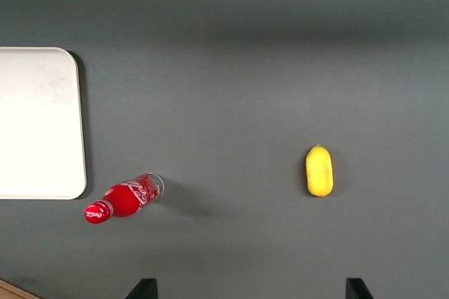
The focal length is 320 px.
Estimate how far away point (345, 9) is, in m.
0.54
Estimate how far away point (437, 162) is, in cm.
57.9
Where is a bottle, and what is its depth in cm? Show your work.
Position in the image: (128, 195)
Opposite edges: (116, 184), (131, 214)
Span in the image = √((131 − 116)² + (214 − 184)²) = 34 px
True span ≈ 5.1 cm
Depth = focal length × true span / span in the image = 320 × 5.1 / 34 = 48.0 cm
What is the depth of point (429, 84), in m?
0.56
